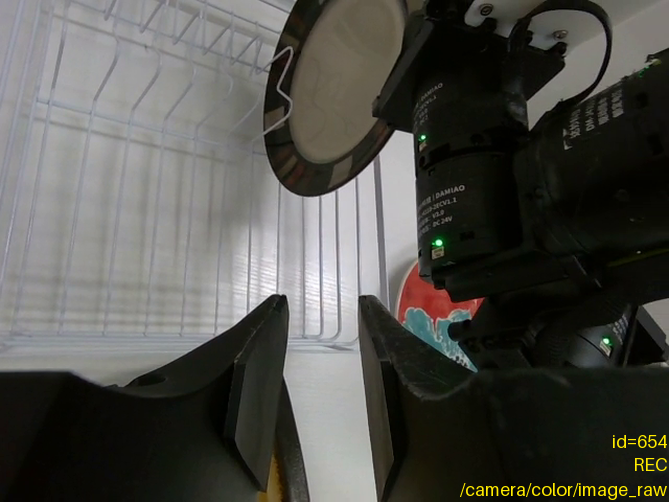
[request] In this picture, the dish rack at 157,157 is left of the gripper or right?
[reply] Left
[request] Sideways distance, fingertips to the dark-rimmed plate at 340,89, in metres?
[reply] 0.009 meters right
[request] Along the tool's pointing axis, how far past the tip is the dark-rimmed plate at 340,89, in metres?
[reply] 0.251 meters
